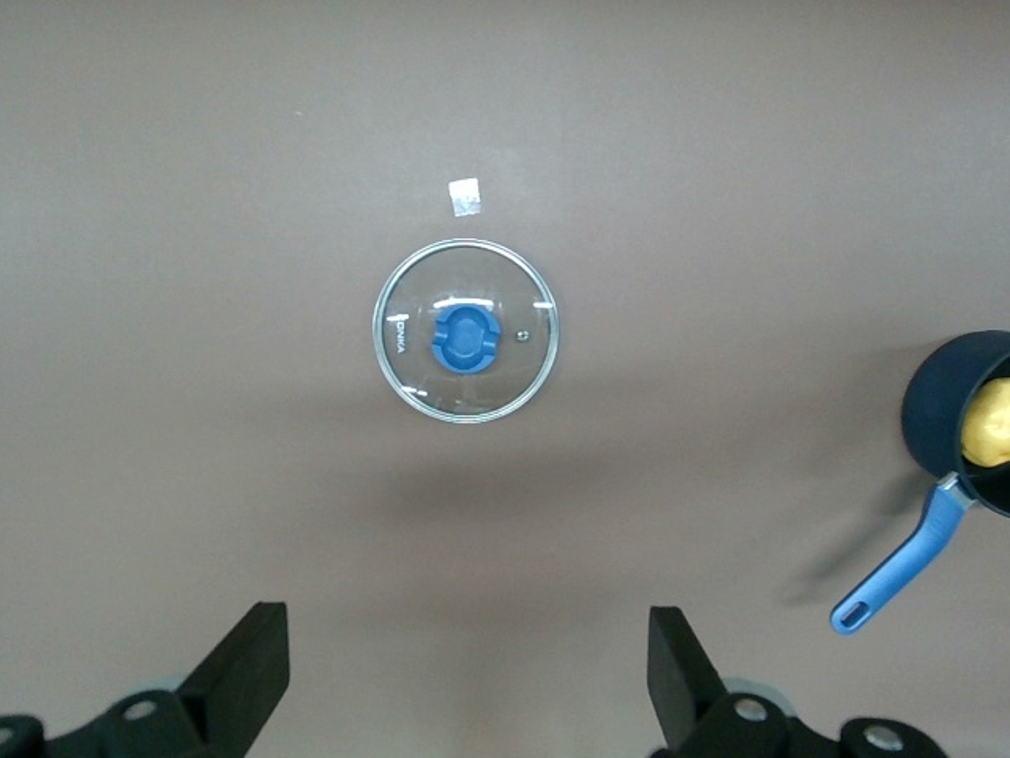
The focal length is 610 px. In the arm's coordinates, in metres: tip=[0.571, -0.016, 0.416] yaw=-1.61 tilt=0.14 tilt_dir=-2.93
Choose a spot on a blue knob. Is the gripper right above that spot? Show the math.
Blue knob: pixel (464, 346)
Where the gripper would land: (482, 362)
Gap right in the image ≈ -0.016 m
Gap up in the image ≈ 0.014 m
Image right, in the arm's axes = (cos(yaw), sin(yaw)) = (cos(-1.61), sin(-1.61)) = (-0.039, -0.999)
Image up, in the arm's axes = (-sin(yaw), cos(yaw)) = (0.999, -0.039)
Move = gap right × image right + gap up × image up = -0.016 × (-0.039, -0.999) + 0.014 × (0.999, -0.039) = (0.015, 0.015) m
Goal = tip + move = (0.571, -0.016) + (0.015, 0.015) = (0.586, -0.001) m
Length of the move = √(0.015² + 0.015²) = 0.021 m
Lined up (within 0.02 m)? 0.021 ≥ 0.02, so no
